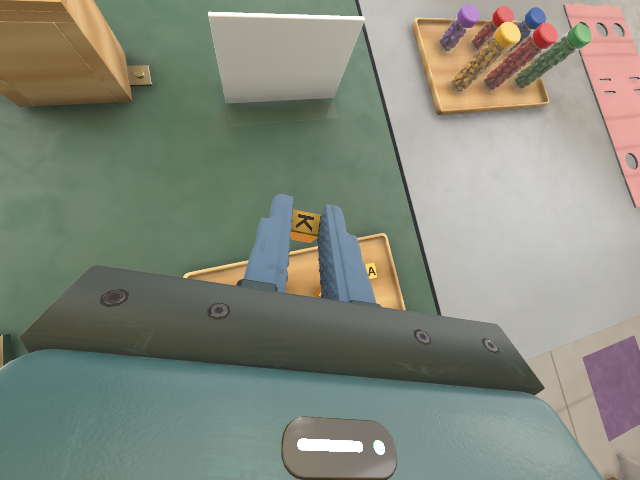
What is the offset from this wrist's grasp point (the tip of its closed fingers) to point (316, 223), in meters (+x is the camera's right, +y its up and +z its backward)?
(0.006, -0.005, 0.003)

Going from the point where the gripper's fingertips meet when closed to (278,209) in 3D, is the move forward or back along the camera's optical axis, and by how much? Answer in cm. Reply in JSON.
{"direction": "back", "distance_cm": 2.5}

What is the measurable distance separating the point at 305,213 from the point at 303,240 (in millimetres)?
24

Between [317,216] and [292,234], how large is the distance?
0.73 inches

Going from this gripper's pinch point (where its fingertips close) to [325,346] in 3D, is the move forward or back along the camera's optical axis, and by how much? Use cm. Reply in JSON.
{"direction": "back", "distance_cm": 9.5}

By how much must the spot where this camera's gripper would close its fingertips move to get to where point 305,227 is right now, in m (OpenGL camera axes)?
(0.000, -0.008, 0.005)

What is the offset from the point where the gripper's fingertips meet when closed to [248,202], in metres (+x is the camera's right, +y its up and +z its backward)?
(-0.073, 0.028, -0.141)

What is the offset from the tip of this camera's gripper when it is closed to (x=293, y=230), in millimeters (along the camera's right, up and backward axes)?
(-7, -10, 7)

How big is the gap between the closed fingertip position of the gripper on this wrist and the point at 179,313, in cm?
10.4

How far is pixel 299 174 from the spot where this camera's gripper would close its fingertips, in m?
0.173

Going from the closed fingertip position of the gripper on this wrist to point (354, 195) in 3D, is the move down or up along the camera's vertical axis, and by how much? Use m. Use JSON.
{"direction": "up", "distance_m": 0.041}

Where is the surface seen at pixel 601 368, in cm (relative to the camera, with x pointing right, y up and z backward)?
(158.2, -72.2, -144.8)

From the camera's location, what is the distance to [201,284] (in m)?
0.062

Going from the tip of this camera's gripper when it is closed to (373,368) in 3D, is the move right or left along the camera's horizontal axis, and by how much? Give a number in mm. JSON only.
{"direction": "right", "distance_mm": 20}

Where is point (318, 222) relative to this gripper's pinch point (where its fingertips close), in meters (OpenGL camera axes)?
(0.008, -0.005, 0.003)

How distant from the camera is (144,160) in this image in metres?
0.275

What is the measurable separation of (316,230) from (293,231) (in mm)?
13

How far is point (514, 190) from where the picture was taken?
15.06 inches

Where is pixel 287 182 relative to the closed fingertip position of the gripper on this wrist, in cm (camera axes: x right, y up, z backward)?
(-3.0, 5.3, -15.5)

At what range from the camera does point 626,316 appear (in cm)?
39.4
